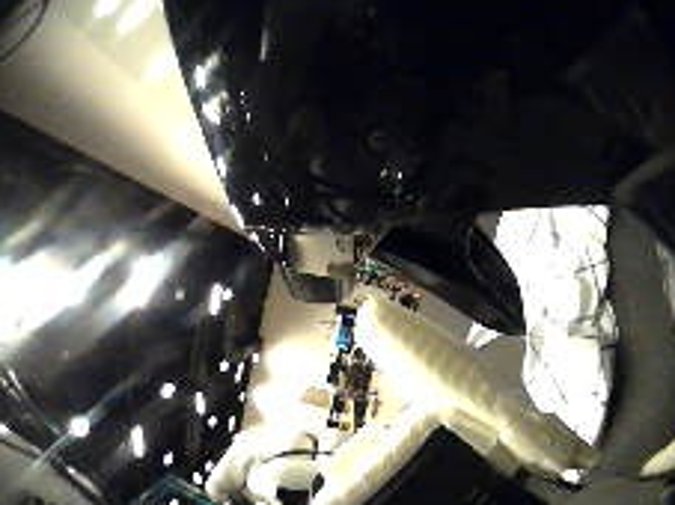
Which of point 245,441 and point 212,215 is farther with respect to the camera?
point 212,215

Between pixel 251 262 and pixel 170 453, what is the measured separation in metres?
4.792

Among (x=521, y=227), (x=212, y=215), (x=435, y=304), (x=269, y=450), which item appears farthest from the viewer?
(x=212, y=215)

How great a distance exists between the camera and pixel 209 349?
13.753 ft

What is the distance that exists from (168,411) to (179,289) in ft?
7.913

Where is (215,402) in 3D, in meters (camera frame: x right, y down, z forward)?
(-2.979, 3.631, 4.354)

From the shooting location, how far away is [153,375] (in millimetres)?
2715

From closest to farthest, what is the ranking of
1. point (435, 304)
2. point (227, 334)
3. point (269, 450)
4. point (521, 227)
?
point (521, 227), point (269, 450), point (435, 304), point (227, 334)

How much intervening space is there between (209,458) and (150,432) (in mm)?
2742

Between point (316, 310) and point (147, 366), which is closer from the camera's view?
point (147, 366)

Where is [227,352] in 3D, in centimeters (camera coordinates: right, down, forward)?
(-267.4, 239.0, 481.6)

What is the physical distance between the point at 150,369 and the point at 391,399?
13.095ft

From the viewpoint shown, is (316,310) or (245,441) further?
(316,310)

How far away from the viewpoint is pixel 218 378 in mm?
4476

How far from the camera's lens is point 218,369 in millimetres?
4465

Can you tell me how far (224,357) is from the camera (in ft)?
15.462

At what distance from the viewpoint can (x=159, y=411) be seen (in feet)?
8.869

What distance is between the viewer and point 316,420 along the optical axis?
4.892m

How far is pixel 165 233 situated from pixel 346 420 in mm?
3736

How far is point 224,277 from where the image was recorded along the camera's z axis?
4508 mm

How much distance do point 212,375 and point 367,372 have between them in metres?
3.689

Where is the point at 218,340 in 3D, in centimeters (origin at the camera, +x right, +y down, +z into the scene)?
(-267.6, 194.0, 446.8)

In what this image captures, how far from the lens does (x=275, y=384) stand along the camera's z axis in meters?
5.481
